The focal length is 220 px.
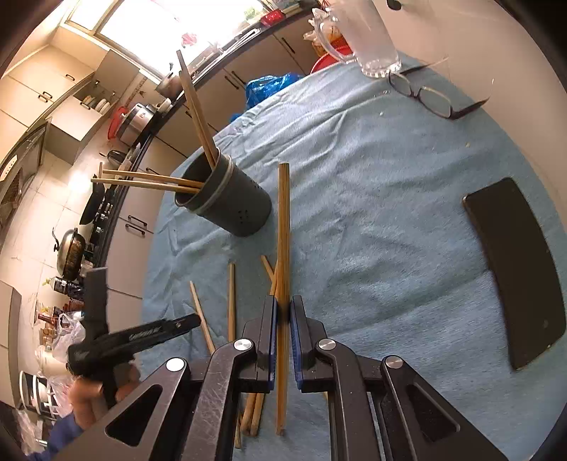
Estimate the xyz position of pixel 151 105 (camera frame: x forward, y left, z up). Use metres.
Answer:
(1.369, 1.129, 1.226)

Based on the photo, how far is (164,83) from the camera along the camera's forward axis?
1.164 m

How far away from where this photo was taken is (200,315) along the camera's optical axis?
0.930ft

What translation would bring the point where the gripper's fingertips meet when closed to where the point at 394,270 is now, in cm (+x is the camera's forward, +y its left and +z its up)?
(4.1, -9.9, 1.5)

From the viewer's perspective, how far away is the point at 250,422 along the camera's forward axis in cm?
18.0

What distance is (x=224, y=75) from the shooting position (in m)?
0.992

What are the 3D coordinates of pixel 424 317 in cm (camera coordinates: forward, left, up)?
(14.1, -11.8, -5.9)

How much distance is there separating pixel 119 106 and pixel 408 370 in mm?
2412

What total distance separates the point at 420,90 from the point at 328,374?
0.320m

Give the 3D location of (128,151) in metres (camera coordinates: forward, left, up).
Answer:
(1.409, 1.303, 0.808)

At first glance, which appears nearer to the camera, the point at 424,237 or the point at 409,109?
the point at 424,237

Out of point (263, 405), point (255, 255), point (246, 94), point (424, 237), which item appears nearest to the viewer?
point (424, 237)

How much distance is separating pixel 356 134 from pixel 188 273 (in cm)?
33.2

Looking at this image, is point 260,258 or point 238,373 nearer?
point 238,373

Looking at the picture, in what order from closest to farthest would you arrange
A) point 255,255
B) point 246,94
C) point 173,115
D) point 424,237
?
point 424,237, point 255,255, point 246,94, point 173,115

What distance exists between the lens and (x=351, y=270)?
0.638ft

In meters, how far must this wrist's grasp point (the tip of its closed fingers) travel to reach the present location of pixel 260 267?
0.132

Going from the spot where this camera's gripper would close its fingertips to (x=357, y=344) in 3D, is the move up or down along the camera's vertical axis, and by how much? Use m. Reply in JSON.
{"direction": "down", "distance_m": 0.049}

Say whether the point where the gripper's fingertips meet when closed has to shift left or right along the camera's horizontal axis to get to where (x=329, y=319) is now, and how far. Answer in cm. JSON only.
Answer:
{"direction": "right", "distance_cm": 4.4}

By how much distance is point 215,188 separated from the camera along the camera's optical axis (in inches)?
8.47

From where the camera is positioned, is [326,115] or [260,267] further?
[326,115]

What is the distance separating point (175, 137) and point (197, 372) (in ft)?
5.567

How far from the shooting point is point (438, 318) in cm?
13.4

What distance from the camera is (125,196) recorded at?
991mm

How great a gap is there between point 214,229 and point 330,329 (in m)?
0.242

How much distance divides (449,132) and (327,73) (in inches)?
11.86

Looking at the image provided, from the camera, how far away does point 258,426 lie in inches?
6.96
